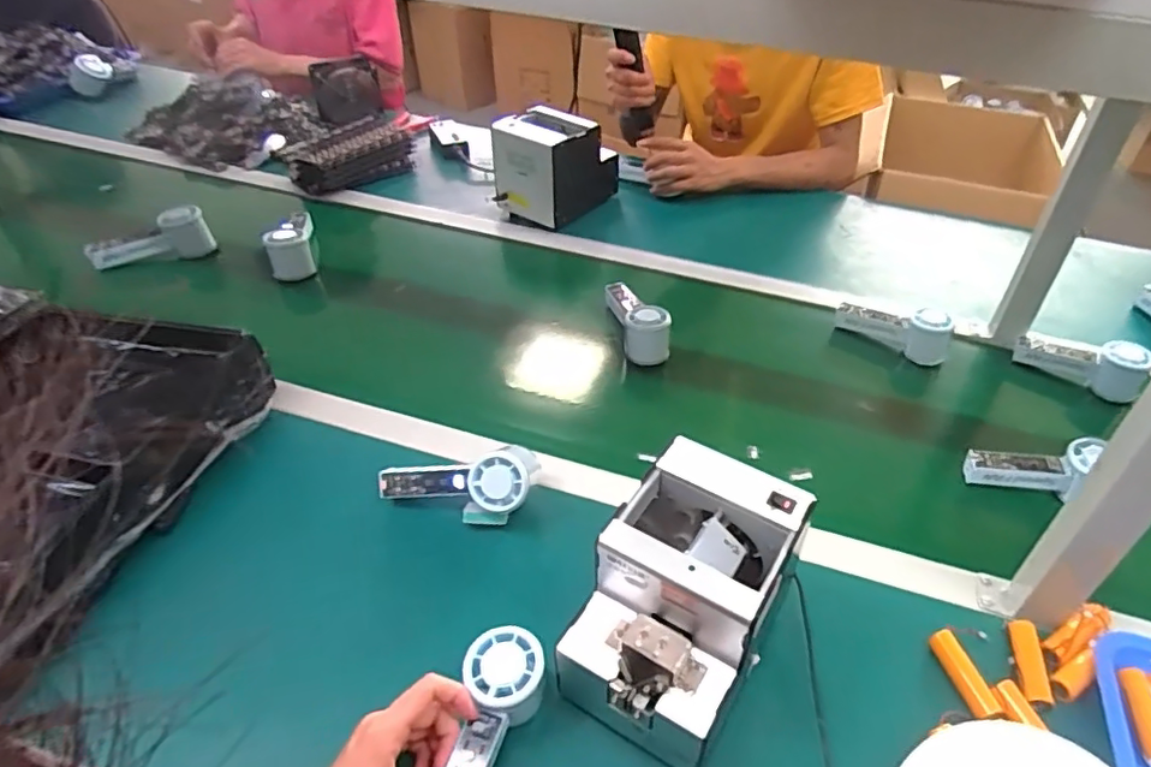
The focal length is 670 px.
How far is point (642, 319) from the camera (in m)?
0.863
